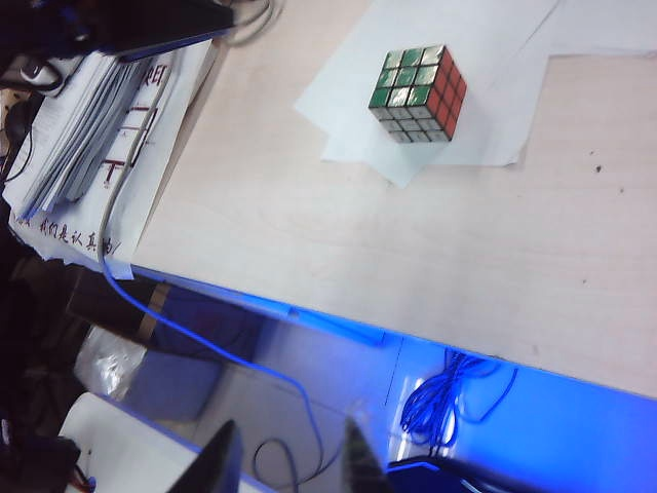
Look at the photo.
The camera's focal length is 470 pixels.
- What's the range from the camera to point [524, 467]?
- 97.5 centimetres or so.
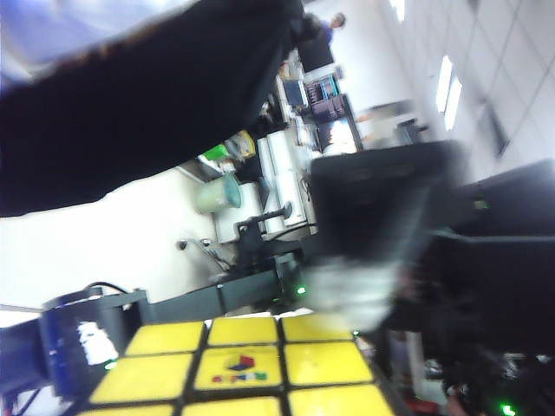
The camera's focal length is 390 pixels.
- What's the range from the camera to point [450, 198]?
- 14.4 centimetres or so.
